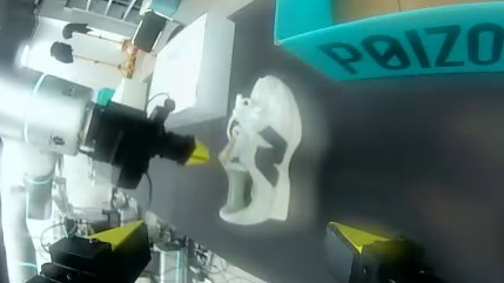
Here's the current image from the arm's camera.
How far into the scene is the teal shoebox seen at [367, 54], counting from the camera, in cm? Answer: 28.2 cm
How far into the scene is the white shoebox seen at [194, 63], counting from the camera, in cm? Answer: 62.9 cm
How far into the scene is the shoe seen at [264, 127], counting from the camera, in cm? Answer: 43.9 cm
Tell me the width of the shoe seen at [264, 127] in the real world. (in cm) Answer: 11.7 cm
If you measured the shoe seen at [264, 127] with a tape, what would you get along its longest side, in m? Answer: 0.284 m
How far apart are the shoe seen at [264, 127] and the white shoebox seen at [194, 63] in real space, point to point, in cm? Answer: 30.6 cm
